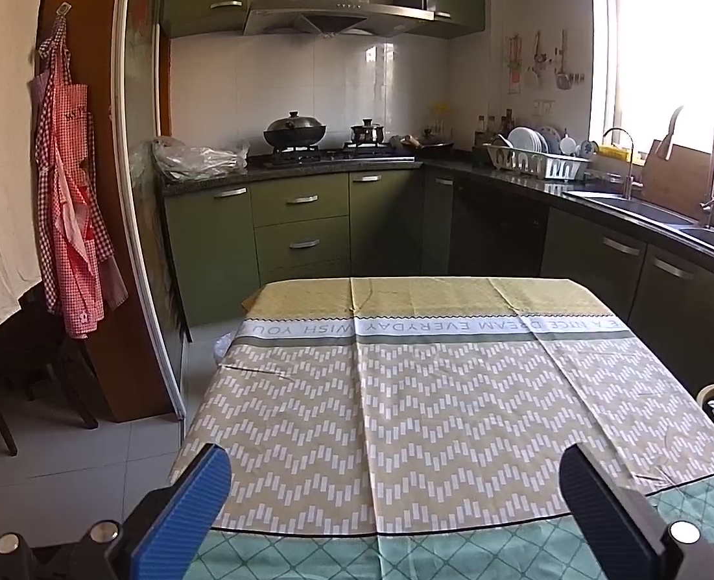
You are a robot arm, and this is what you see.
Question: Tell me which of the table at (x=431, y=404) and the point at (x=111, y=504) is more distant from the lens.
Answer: The point at (x=111, y=504)

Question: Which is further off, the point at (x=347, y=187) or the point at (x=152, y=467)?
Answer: The point at (x=347, y=187)

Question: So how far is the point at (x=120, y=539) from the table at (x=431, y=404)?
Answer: 1.2 ft

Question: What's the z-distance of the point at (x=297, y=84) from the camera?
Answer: 6.9 ft

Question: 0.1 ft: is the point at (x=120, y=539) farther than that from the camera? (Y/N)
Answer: Y

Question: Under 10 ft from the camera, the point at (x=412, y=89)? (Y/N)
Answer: Y

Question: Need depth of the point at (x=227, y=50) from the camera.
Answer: 6.2 ft

